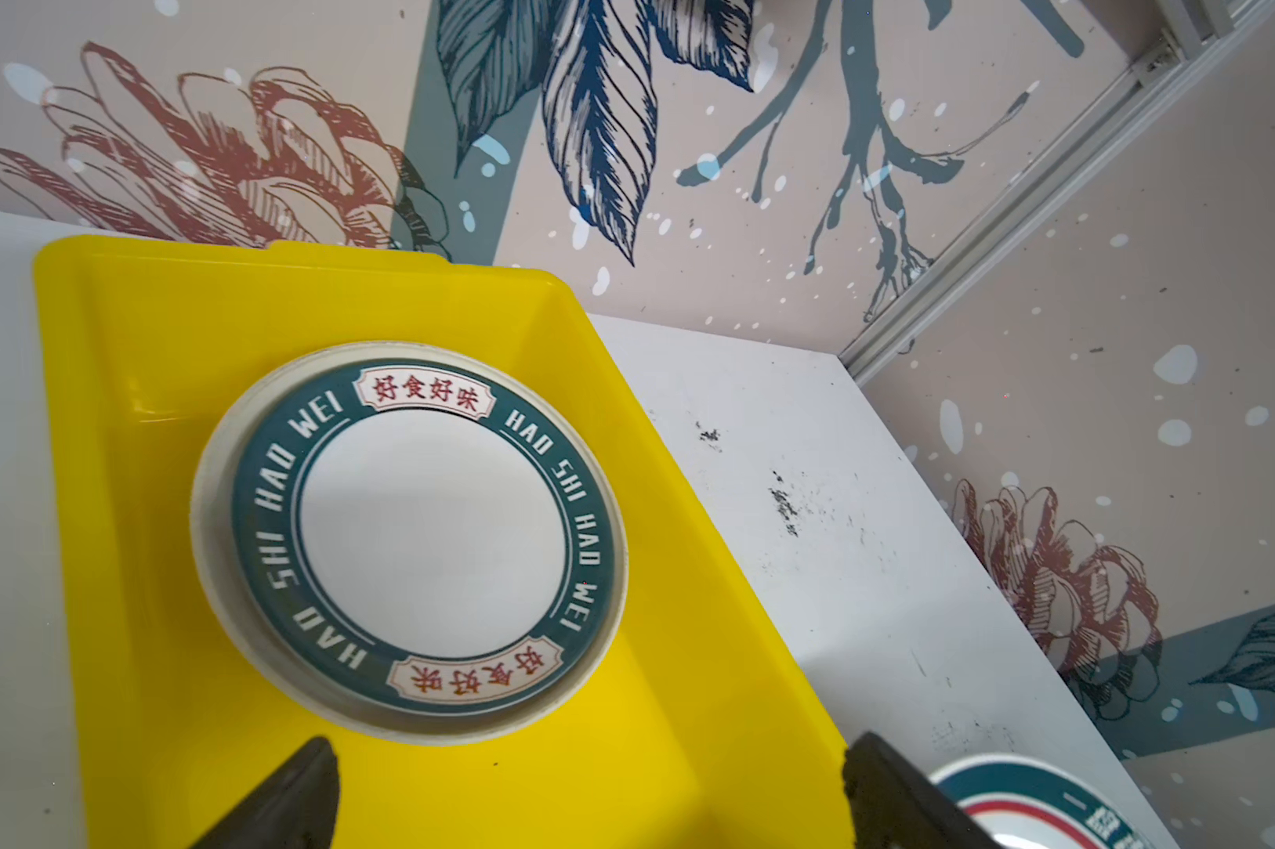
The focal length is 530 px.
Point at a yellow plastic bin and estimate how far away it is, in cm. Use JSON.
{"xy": [658, 814], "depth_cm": 27.6}
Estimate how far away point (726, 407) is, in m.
0.536
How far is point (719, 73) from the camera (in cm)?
40.8
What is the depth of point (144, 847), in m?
0.124
